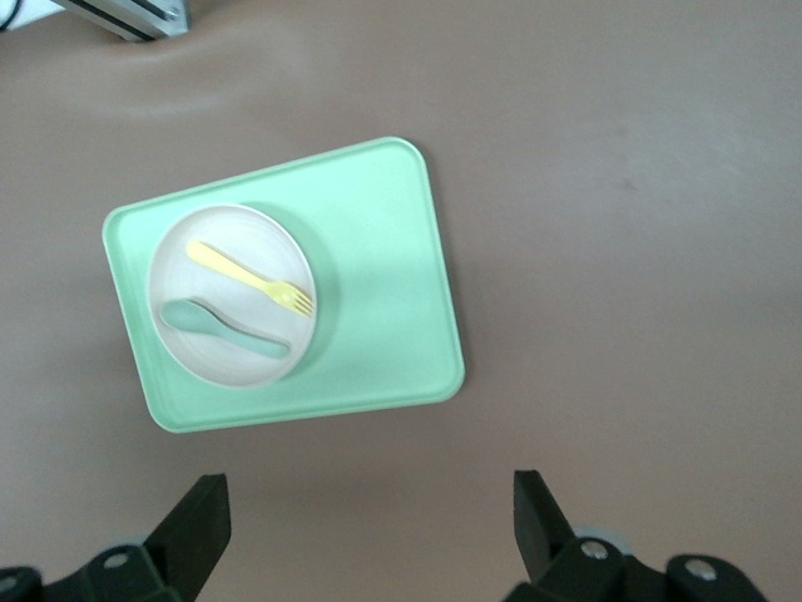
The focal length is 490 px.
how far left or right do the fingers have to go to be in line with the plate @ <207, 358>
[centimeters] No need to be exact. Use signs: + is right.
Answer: -20
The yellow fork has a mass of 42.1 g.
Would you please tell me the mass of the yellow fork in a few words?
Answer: 42.1 g
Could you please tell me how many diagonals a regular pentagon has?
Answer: A regular pentagon has five diagonals.
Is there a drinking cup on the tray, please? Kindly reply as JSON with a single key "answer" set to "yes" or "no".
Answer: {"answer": "no"}
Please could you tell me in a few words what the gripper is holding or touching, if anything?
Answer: Nothing at all
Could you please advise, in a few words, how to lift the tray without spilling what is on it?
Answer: Keep it level, lift slowly
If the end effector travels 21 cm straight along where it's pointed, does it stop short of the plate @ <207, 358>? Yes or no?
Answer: yes
